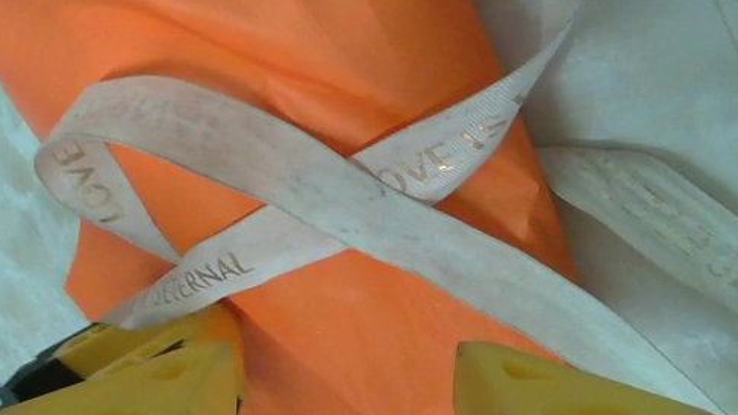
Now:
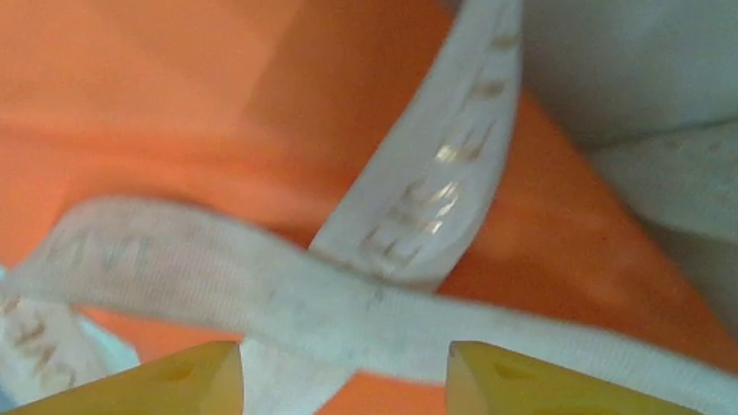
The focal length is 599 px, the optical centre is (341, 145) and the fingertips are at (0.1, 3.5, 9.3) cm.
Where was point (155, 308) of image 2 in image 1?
[208, 171]
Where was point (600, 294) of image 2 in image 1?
[520, 227]
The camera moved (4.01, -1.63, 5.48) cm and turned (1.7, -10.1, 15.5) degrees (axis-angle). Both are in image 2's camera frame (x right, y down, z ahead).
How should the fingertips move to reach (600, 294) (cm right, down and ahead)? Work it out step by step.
In image 1: (520, 227)
Lens distortion: small
Without the rotation = (520, 227) rotated by (-1.7, 10.1, -15.5) degrees = (662, 182)
Disparity in y = 182 - 294 = -112 px
Pixels from centre = 182 - 145 = 37 px
Depth = (focal length * move down - pixels from centre * move ahead) / disparity = (599 * (-1.63) - 37 * 5.48) / (-112) = (-976.37 - 202.76) / (-112) = -1179.13 / (-112) = 10.5 cm
Right of the camera = (x - centre x) * depth / focal length = (600 - 341) * 10.5 / 599 = 4.5 cm
Down from the camera = (y - centre y) * depth / focal length = (294 - 145) * 10.5 / 599 = 2.6 cm
From the fingertips = (right, down, depth) - fingertips = (4.5, 2.6, 10.5) - (0.1, 3.5, 9.3) = (4.4, -0.9, 1.2) cm
Is that point where the fingertips would close? maybe
